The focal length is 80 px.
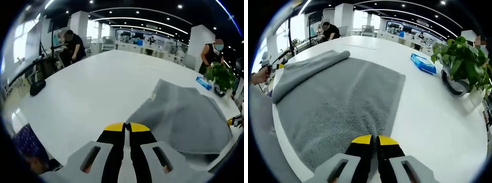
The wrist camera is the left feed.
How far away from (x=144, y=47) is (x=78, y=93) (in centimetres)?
307.6

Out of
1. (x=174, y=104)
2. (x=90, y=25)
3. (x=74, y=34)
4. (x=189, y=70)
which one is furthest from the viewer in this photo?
(x=90, y=25)

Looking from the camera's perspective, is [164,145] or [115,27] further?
[115,27]

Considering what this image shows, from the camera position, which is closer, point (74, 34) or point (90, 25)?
point (74, 34)

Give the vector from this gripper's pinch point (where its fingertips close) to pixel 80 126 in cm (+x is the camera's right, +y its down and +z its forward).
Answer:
(-9.2, 3.0, 1.5)

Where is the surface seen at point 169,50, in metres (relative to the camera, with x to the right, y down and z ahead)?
(1.875, -1.627, 2.814)

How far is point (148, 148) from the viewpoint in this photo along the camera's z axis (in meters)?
0.053

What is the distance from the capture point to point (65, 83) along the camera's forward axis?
0.257m

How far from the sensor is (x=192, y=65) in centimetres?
166.8

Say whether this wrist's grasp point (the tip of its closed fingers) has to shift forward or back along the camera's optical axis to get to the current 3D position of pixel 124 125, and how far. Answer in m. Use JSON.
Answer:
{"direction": "back", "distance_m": 0.022}

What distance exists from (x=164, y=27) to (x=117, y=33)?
370.2cm

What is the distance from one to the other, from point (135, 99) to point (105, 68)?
263 millimetres

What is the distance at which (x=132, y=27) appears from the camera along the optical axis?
484.1cm

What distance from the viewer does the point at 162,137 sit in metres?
0.133

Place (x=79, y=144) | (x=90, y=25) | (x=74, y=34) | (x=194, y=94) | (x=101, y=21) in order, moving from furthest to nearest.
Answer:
(x=101, y=21) > (x=90, y=25) > (x=74, y=34) > (x=194, y=94) > (x=79, y=144)

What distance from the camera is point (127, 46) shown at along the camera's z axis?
2415 mm

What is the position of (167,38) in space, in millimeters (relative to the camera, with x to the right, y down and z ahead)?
(3188, -3721, 4568)

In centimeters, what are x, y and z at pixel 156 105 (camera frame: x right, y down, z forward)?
(9.1, 4.9, 21.7)

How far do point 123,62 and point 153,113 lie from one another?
432 millimetres

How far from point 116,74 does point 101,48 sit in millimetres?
2571

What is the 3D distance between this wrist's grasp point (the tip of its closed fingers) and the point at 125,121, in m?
0.051

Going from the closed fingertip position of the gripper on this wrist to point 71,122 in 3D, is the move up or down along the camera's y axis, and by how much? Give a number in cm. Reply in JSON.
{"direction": "down", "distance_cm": 2.5}

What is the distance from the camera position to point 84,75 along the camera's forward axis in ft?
1.069

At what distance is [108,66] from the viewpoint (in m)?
0.445

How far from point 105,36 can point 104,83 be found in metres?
2.620

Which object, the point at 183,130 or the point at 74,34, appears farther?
the point at 74,34

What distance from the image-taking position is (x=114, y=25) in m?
4.963
